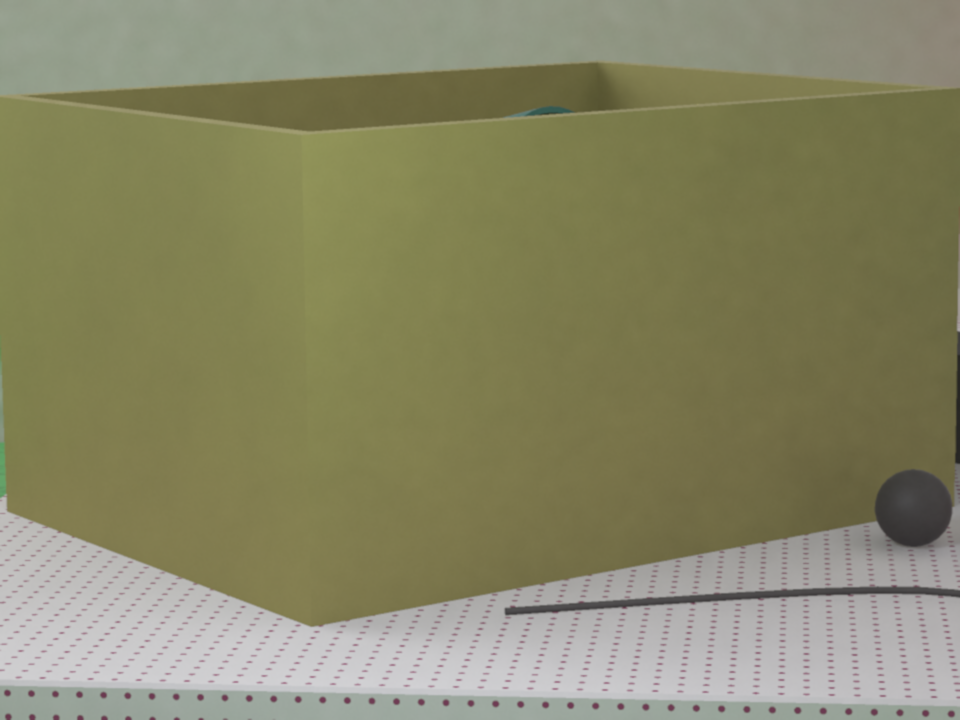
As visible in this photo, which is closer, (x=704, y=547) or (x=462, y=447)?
(x=462, y=447)

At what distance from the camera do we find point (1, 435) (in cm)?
524.4

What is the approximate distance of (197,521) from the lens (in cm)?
136.3

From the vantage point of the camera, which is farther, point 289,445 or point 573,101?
point 573,101

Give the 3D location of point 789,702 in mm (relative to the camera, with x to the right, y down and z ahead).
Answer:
(126, 139, 1173)

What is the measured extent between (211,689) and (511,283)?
0.25 m

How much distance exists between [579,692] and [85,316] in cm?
37.9

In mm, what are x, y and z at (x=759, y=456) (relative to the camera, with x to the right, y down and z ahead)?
(139, 48, 1433)

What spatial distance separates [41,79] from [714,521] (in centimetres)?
391.8

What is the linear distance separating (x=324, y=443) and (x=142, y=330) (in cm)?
15.1

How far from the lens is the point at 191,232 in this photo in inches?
52.72

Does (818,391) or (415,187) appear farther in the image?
(818,391)

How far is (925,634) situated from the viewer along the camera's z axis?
4.157 ft

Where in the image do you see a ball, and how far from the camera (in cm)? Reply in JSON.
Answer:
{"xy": [913, 508], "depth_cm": 141.0}

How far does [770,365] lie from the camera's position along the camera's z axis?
56.29 inches

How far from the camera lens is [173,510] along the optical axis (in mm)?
1381

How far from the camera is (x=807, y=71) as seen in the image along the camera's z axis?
6083 mm

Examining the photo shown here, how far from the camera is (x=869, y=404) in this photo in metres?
1.47
